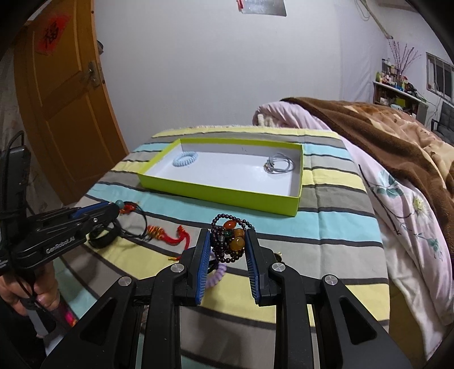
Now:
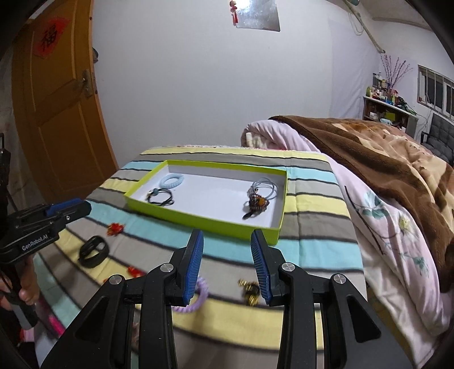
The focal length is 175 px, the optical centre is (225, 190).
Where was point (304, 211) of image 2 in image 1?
[321, 183]
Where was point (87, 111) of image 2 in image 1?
[95, 101]
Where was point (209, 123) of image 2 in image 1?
[219, 108]
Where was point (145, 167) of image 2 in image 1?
[158, 148]
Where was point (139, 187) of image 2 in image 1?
[152, 166]
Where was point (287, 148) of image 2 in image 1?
[300, 127]
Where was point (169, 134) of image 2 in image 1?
[179, 120]
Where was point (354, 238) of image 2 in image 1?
[372, 212]
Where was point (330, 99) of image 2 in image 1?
[340, 83]
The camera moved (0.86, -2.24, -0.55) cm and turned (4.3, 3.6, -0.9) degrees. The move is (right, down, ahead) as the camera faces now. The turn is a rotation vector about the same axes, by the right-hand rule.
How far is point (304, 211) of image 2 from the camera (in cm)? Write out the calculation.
In image 1: (321, 183)
Lens distortion: too large to triangulate
Depth by eye ≈ 26.3 cm
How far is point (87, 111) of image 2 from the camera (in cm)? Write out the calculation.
In image 1: (95, 101)
Lens distortion: too large to triangulate
Depth by eye ≈ 73.2 cm
